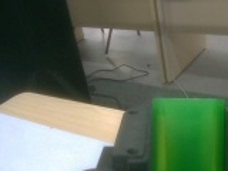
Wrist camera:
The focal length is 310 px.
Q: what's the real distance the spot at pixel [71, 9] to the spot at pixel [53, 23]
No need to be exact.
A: 2 ft
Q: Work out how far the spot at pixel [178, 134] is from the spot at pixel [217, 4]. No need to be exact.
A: 5 ft
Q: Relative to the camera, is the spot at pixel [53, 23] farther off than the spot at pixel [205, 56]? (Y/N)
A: N
